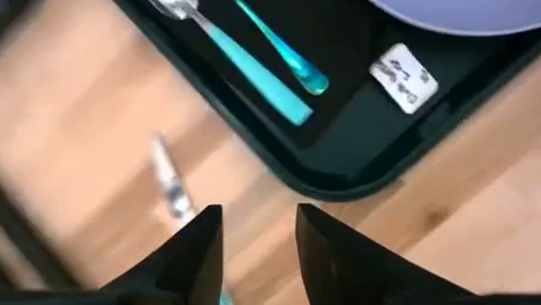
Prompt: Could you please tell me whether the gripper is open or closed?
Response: The gripper is open, with a gap between its two fingers.

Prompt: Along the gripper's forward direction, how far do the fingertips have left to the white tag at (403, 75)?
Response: 22.3 cm.

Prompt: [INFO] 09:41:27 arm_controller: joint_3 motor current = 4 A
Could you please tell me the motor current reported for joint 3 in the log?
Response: The log reports a motor current of 4 A for joint 3.

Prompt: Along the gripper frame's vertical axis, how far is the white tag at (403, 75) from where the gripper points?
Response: 1.2 cm up.

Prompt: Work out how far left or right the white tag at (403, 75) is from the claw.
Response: 13.5 cm right.

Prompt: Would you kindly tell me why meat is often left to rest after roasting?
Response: Resting helps the meat hold on to its juices when it is cut.

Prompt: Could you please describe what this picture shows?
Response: A black gripper is above a wooden surface with a dark tray holding teal-handled utensils, a small white piece with dark markings and part of a round lavender item, while another utensil lies outside the tray.

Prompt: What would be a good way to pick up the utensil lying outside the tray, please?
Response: Close the fingers gently across its narrow width and lift it slowly so that it doesn't slip.

